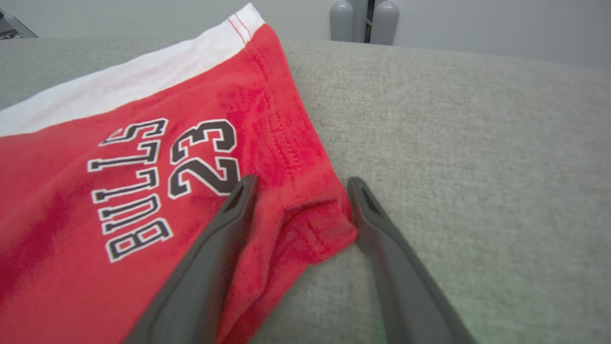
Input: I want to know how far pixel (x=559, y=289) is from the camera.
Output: That's 7.4 centimetres.
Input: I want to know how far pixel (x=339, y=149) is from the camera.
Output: That's 11.0 centimetres.
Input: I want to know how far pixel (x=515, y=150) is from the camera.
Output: That's 10.3 centimetres.
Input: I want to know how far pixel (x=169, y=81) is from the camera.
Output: That's 14.6 centimetres.
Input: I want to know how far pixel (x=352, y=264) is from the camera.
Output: That's 8.3 centimetres.
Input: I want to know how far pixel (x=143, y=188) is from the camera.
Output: That's 10.4 centimetres.
